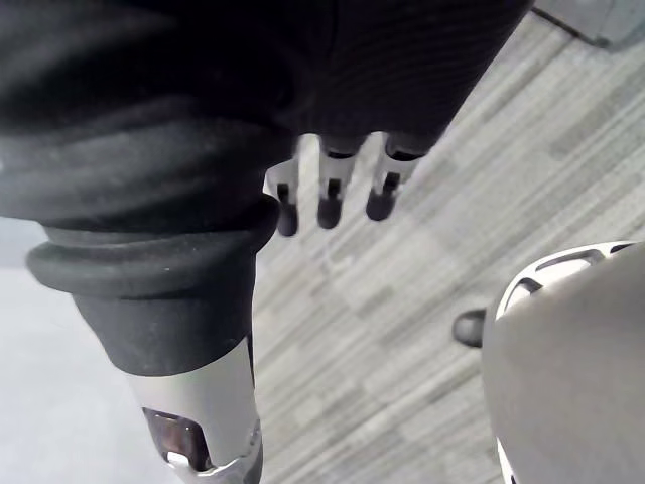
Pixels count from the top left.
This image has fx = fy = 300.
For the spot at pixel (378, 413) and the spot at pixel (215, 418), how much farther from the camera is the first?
about 20.1 inches
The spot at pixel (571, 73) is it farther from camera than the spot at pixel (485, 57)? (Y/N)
Y
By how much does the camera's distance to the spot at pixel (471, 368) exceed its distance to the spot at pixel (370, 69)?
about 18.3 inches
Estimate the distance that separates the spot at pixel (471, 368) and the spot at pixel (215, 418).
about 21.8 inches
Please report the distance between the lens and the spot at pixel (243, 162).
about 2.0 inches
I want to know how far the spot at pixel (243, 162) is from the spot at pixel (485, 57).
about 2.2 inches
